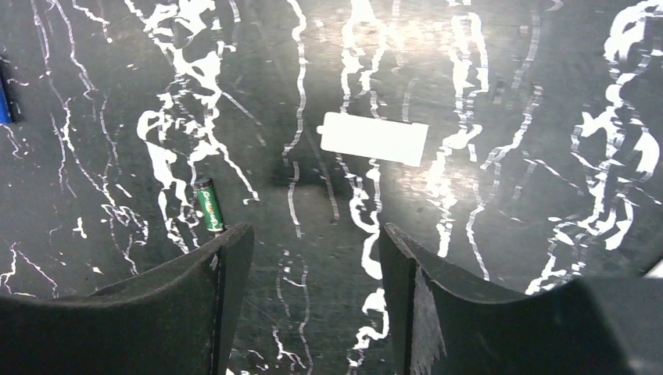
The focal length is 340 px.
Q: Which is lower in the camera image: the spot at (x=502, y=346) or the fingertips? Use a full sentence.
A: In the camera image, the spot at (x=502, y=346) appears lower than the fingertips.
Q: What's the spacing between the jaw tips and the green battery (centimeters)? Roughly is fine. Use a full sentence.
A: The gap between the jaw tips and the green battery is about 11 centimeters.
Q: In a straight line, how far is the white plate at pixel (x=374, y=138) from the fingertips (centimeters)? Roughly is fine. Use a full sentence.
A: The straight-line distance between the gripper tips and the white plate is 9 centimeters.
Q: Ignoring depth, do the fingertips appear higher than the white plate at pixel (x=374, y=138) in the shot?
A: No.
